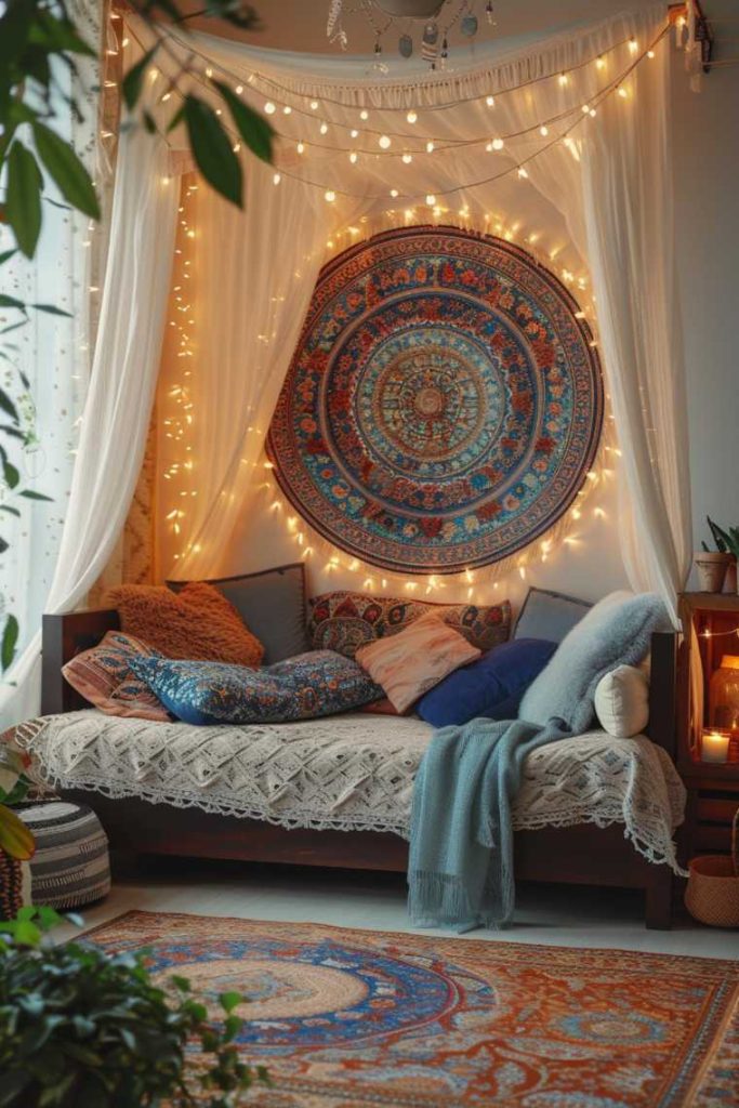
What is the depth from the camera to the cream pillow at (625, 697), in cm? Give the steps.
Opposite edges: (621, 666), (621, 738)
Real span parallel to the image plane ≈ 19.9 cm
Span in the image = 738 - 666 = 72 px
Focal length ≈ 1400 px
Depth = focal length · real span / span in the image = 1400 · 19.9 / 72 = 386.9 cm
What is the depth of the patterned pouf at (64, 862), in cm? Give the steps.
Opposite edges: (61, 800), (61, 911)
Real span parallel to the image plane ≈ 30.1 cm
Span in the image = 911 - 800 = 111 px
Depth = focal length · real span / span in the image = 1400 · 30.1 / 111 = 379.6 cm
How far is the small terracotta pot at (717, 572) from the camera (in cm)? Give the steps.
Opposite edges: (693, 565), (736, 565)
Real span parallel to the image plane ≈ 13.0 cm
Span in the image = 736 - 693 = 43 px
Depth = focal length · real span / span in the image = 1400 · 13.0 / 43 = 423.3 cm
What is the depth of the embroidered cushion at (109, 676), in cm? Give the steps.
Opposite edges: (62, 667), (170, 720)
Real span parallel to the image plane ≈ 37.6 cm
Span in the image = √((170 - 62)² + (720 - 667)²) = 120 px
Depth = focal length · real span / span in the image = 1400 · 37.6 / 120 = 438.7 cm
